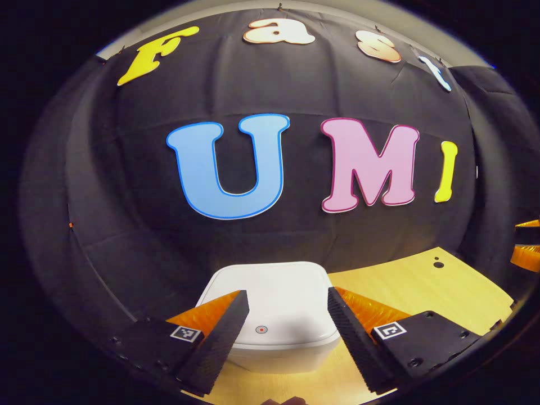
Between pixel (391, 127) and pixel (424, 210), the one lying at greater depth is pixel (424, 210).
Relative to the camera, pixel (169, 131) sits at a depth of 43 cm.
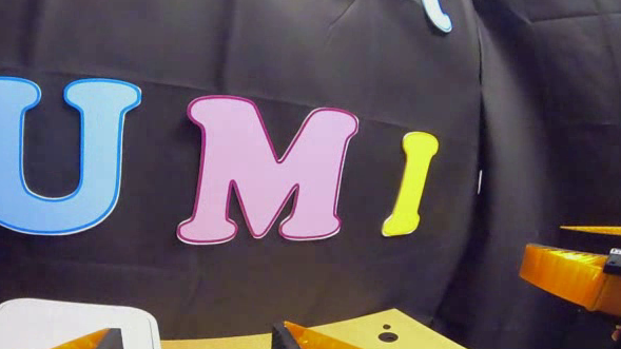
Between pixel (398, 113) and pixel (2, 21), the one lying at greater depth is pixel (398, 113).
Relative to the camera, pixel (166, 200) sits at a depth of 55 cm.
